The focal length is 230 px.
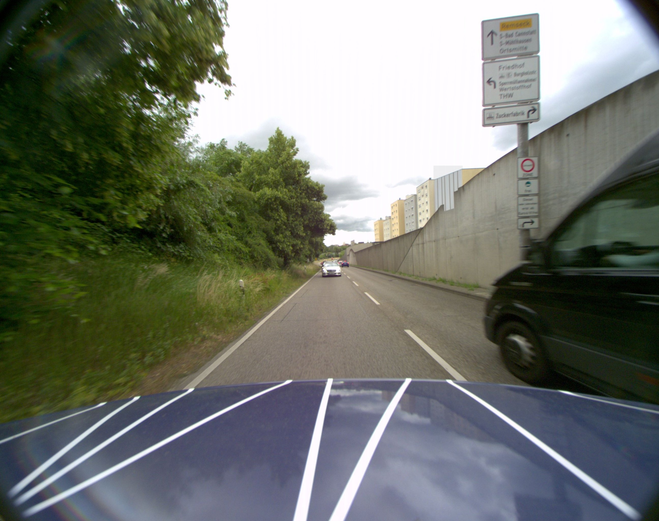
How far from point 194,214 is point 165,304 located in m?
5.64

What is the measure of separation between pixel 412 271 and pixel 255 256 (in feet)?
37.1

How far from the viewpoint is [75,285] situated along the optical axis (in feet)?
13.9

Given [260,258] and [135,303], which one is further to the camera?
[260,258]

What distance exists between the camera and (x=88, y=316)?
3.61 metres

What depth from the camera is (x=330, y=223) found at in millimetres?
20773

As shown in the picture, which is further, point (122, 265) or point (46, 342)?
point (122, 265)

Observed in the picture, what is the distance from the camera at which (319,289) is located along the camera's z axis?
13.3 meters

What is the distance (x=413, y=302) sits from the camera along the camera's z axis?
28.4 feet

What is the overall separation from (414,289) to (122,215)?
11.4 metres

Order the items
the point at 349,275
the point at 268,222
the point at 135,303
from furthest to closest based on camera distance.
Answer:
1. the point at 349,275
2. the point at 268,222
3. the point at 135,303

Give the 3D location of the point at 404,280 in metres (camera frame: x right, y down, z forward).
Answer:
(5.10, 1.23, 16.08)

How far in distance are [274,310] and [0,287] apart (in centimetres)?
602

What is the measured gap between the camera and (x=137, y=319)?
4039mm

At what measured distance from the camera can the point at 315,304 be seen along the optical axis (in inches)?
351

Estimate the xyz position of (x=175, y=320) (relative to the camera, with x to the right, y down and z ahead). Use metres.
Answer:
(-3.23, 1.19, 4.81)

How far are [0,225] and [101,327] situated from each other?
1713 millimetres

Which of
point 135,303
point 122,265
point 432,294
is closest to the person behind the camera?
point 135,303

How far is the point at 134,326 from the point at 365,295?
27.6 ft

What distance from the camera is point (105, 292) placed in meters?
4.45

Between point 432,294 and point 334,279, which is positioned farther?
point 334,279

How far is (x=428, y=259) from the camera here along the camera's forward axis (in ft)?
47.4

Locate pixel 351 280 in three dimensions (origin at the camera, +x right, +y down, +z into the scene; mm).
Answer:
(1640, 1405, 18480)
